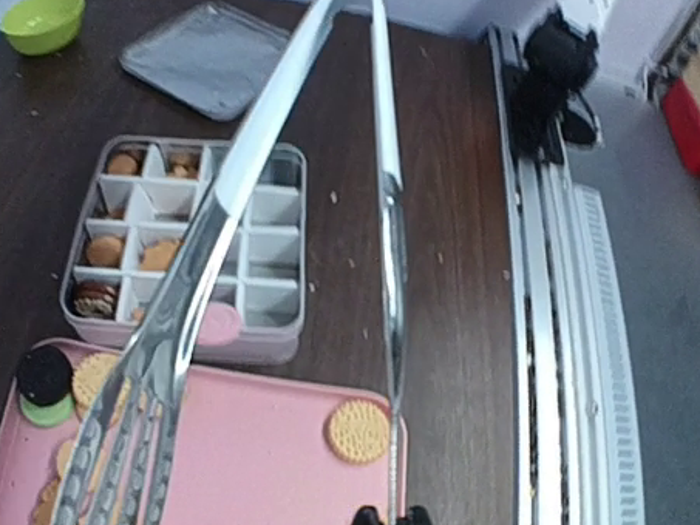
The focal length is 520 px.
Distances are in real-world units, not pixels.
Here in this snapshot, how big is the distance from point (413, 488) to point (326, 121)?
0.388 meters

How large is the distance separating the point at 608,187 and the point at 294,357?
17.25 inches

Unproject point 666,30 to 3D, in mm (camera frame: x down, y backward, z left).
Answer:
(-379, -674, -506)

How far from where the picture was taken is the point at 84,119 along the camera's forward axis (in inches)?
19.93

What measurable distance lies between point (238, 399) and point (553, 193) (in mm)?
407

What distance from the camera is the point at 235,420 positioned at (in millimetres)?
368

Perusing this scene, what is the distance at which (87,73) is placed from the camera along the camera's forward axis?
54.7 centimetres

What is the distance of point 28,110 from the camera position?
0.502 m

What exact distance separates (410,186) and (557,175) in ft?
0.624

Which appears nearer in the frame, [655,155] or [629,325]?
[629,325]

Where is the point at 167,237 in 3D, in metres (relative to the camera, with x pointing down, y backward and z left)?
(-0.020, -0.399, 0.146)

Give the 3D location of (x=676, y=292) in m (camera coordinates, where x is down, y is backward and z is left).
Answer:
(0.035, -0.514, -0.372)

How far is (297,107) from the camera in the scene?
56.6 centimetres

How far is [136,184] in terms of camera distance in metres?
0.411

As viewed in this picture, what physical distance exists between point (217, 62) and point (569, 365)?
0.514m

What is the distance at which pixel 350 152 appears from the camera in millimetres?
541

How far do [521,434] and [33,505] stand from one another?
0.388m

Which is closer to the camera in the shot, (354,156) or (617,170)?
(354,156)

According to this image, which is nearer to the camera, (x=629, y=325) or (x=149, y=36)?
(x=629, y=325)

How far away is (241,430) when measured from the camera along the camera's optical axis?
1.201ft

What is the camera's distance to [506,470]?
0.383 meters

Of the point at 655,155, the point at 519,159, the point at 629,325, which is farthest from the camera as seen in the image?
the point at 655,155

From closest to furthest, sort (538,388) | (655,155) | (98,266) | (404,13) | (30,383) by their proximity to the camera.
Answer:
(30,383), (98,266), (538,388), (655,155), (404,13)
